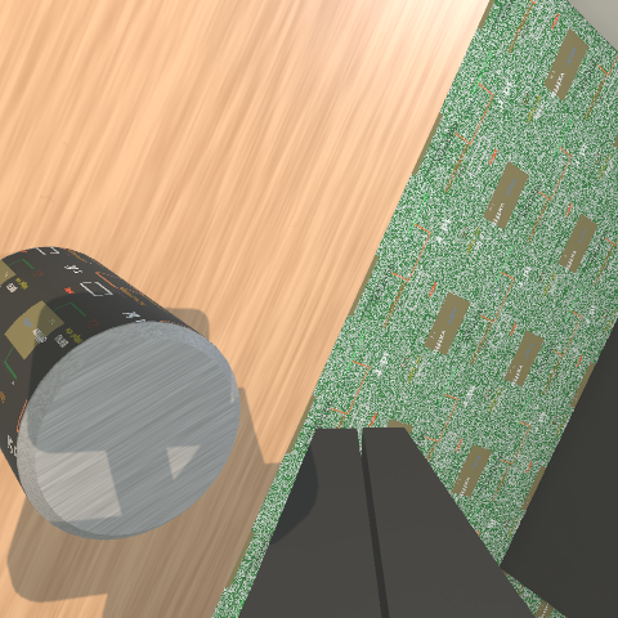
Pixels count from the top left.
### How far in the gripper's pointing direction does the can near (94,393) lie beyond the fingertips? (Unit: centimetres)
roughly 8.7 cm

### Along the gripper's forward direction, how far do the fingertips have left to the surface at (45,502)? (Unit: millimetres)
roughly 72 mm

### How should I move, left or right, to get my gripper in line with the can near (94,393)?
left

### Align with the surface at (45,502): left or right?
left

